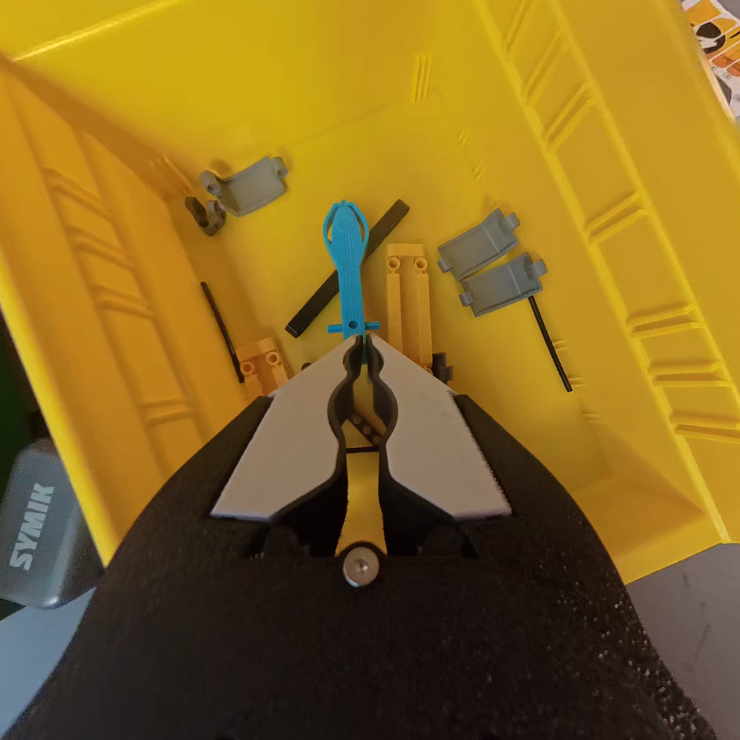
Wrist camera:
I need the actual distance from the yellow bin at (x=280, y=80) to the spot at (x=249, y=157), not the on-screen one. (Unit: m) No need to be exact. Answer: about 0.04 m
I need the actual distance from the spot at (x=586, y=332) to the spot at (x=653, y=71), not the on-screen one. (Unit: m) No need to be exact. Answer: about 0.10 m
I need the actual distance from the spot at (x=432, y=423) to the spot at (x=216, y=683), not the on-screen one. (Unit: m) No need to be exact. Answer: about 0.07 m
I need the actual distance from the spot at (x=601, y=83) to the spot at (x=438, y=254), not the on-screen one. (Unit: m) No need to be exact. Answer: about 0.09 m
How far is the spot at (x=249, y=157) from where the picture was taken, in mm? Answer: about 188 mm
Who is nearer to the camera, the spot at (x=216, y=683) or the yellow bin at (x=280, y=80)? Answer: the spot at (x=216, y=683)
